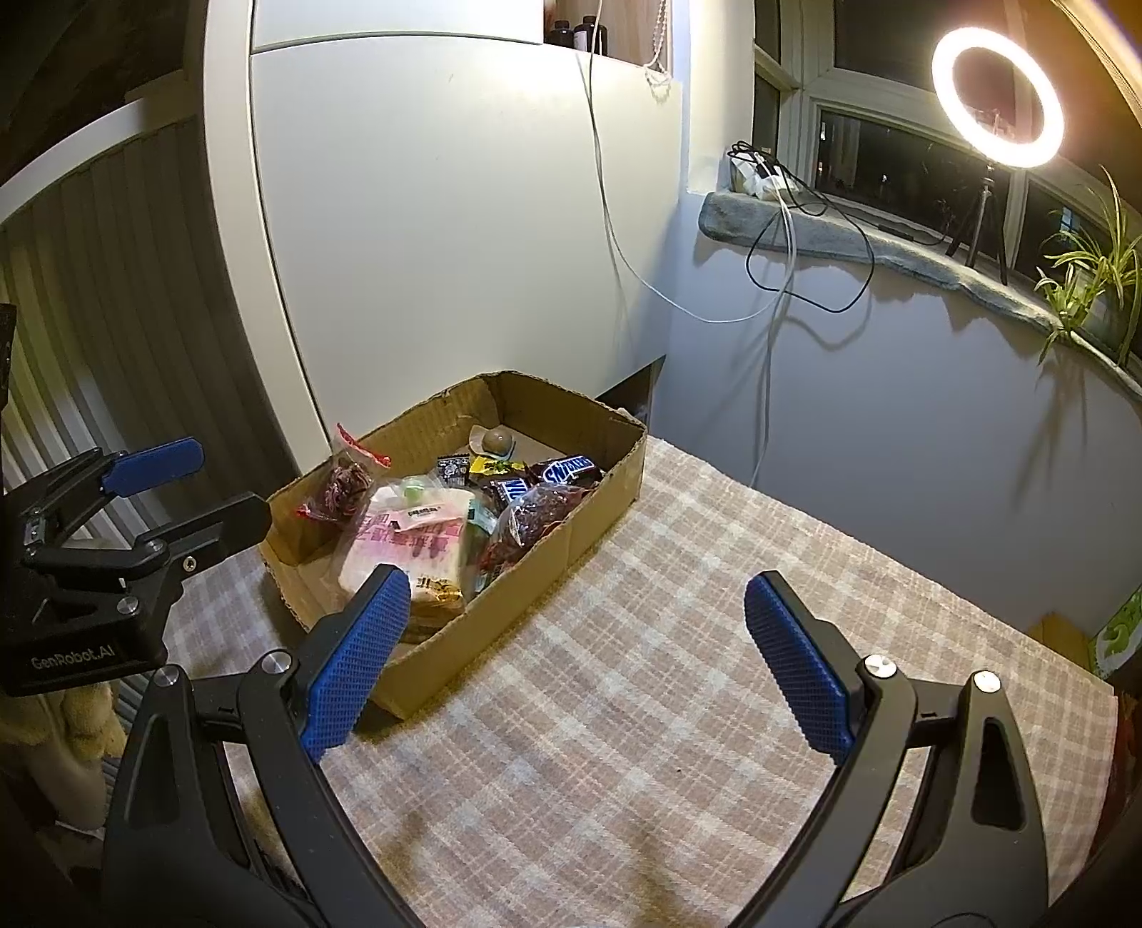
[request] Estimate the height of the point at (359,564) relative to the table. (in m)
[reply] 0.041
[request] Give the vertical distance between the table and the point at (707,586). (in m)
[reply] 0.000
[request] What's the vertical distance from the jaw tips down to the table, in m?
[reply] 0.142
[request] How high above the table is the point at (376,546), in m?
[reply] 0.041
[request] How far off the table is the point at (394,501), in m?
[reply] 0.042
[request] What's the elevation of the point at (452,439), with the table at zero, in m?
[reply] 0.016
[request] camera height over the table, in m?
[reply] 0.251
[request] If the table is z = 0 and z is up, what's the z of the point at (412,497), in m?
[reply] 0.044
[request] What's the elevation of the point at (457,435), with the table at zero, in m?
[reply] 0.017
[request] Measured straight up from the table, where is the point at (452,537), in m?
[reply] 0.037
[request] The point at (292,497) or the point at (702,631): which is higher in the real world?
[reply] point at (292,497)
